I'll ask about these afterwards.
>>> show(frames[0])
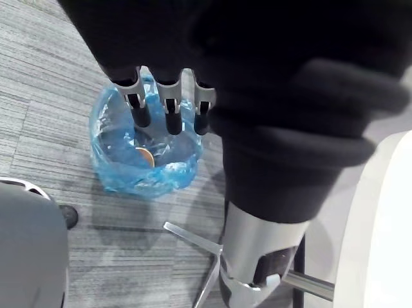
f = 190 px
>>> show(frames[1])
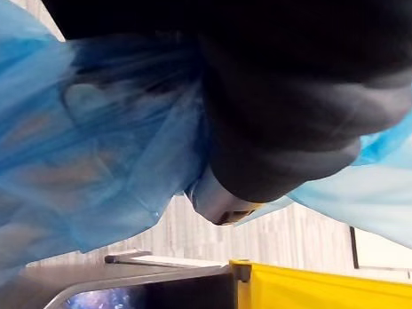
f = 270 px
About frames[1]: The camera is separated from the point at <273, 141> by 0.071 m.
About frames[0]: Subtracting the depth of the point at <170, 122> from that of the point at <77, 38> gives 0.362 m.
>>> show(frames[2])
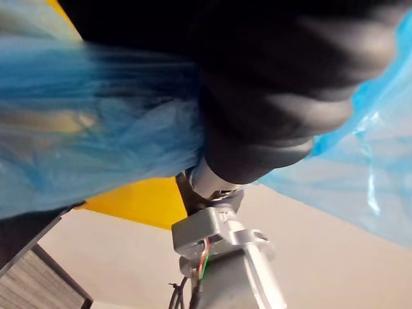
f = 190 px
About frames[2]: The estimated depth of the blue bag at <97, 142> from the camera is 0.105 m.
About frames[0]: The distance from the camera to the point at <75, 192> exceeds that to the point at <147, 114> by 0.331 m.
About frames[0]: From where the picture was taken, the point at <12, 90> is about 0.451 m away.
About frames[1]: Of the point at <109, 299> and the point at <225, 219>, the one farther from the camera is the point at <109, 299>.
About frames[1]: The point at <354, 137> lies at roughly 0.067 m from the camera.
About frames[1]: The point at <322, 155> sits 0.073 m from the camera.
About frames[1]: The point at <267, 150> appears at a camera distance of 0.076 m.
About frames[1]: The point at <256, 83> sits 0.064 m from the camera.
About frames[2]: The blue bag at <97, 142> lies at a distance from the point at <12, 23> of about 0.074 m.
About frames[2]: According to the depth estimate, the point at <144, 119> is 0.101 m from the camera.
